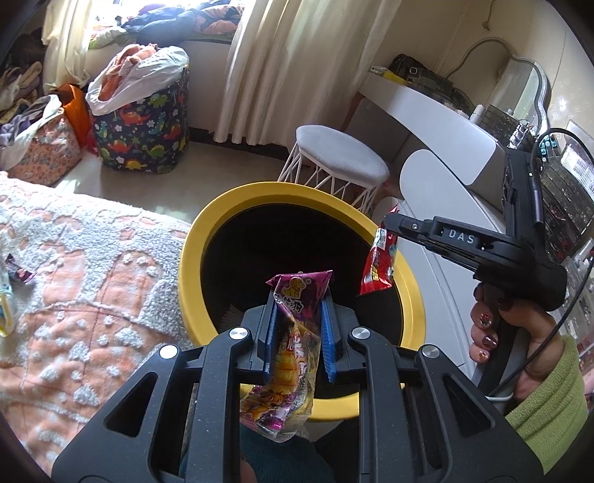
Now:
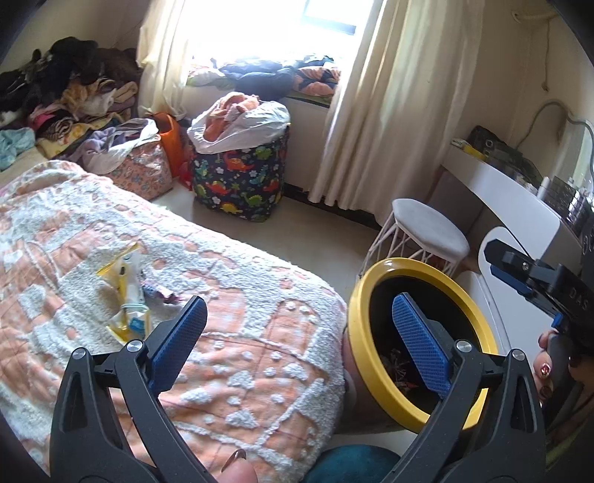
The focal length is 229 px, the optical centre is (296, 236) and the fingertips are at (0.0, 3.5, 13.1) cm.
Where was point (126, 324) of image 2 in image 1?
out of view
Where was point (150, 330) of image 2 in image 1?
[11, 313]
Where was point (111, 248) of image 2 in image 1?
out of view
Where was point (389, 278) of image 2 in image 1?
[249, 209]
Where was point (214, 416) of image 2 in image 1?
[66, 394]
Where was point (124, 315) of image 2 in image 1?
out of view
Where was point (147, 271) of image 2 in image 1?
[15, 255]
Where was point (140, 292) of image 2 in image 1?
[4, 277]
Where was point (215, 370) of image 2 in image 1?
[58, 344]
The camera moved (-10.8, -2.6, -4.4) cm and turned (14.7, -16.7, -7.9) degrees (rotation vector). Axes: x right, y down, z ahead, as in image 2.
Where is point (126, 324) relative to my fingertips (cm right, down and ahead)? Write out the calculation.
Match in image 1: out of view, so can't triangulate
Depth ≈ 15.2 cm
Right of the camera ≈ -15.3 cm
Down from the camera ≈ 7.9 cm
From the fingertips = (right, down, depth) − fingertips = (-15.3, 7.9, 15.2) − (0.0, 3.5, 13.1) = (-15.3, 4.4, 2.1) cm
Between the fingers? no
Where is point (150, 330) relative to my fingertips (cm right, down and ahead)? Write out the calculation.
Match in image 1: (11, 313)
Lens distortion: too large to triangulate
Depth ≈ 15.9 cm
Right of the camera ≈ -12.9 cm
Down from the camera ≈ 8.2 cm
From the fingertips = (right, down, depth) − fingertips = (-12.9, 8.2, 15.9) − (0.0, 3.5, 13.1) = (-12.9, 4.7, 2.8) cm
Between the fingers? no
